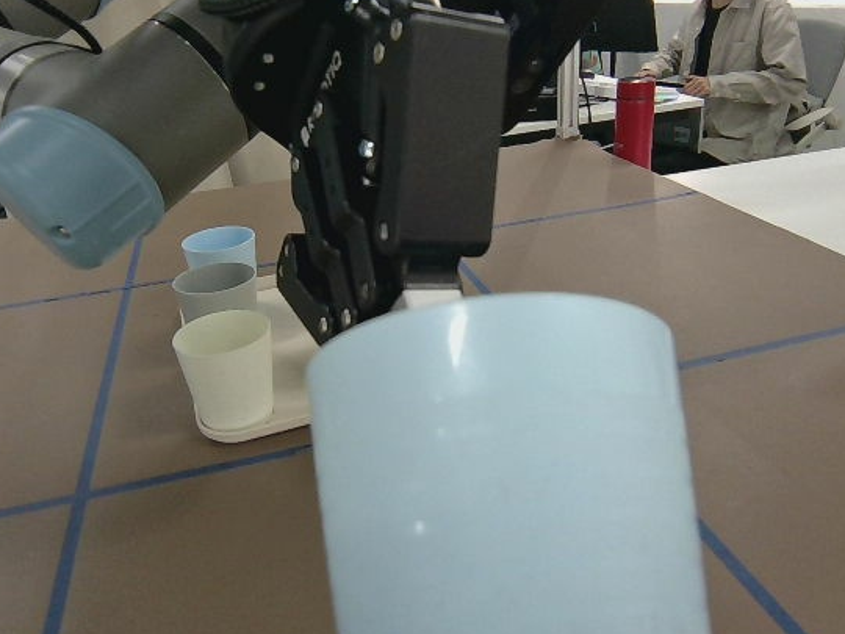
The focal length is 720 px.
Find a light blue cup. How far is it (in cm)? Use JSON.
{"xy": [503, 457], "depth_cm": 13.5}
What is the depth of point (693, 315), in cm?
71.3
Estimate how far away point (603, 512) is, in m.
0.135
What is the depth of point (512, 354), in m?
0.140
